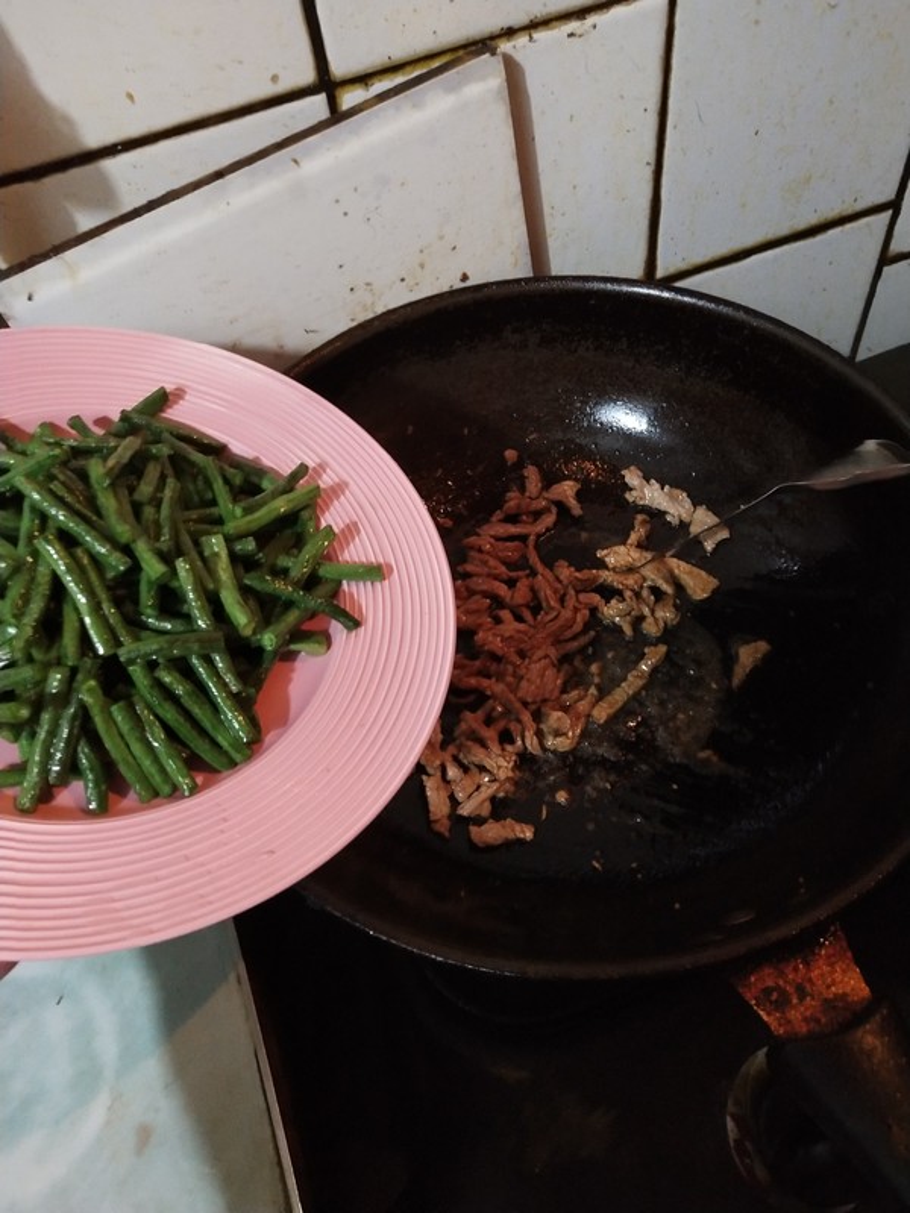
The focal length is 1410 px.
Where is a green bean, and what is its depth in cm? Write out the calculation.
Position in the image: (43, 740)
Edges: (26, 811), (61, 666)
Size in pixels = √((61 - 26)² + (811 - 666)²) = 149 px
Actual size ≈ 5.0 cm
Depth = focal length · actual size / size in pixels = 1410 · 5.0 / 149 = 47.3 cm
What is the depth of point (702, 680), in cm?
61.0
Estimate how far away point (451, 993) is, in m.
0.567
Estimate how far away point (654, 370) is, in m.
0.673
